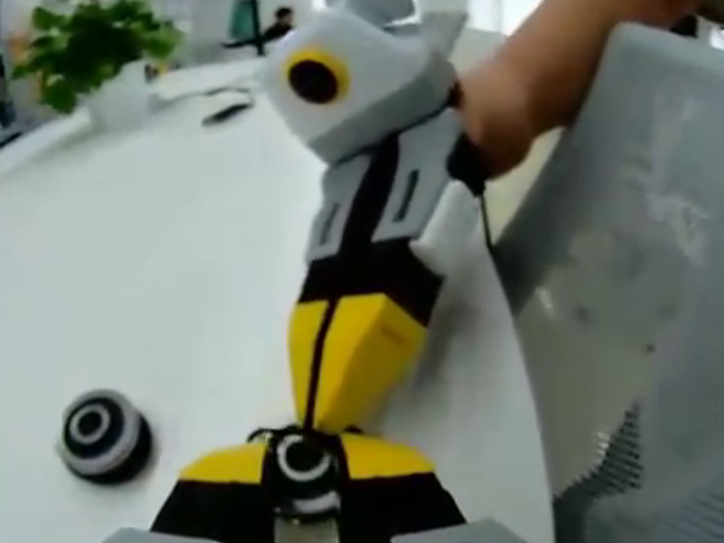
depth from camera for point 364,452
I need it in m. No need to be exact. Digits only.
0.10
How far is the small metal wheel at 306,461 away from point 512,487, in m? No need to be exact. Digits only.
0.08
